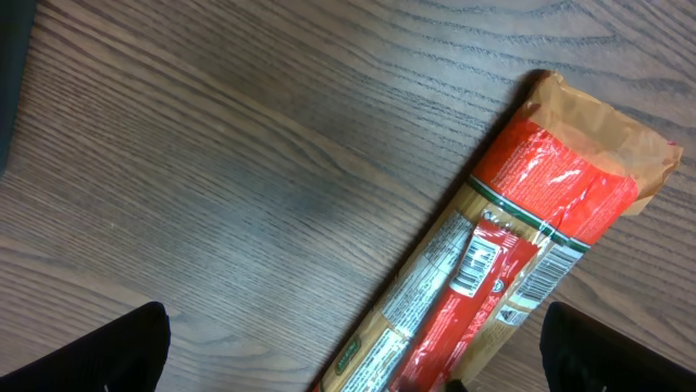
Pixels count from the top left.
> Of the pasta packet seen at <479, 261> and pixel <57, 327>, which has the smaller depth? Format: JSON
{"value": "pasta packet seen at <479, 261>"}
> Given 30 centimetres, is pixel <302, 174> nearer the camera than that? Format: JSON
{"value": true}
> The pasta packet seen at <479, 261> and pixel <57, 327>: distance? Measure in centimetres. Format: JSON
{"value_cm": 30.2}
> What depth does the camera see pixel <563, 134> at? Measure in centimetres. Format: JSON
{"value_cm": 17.8}
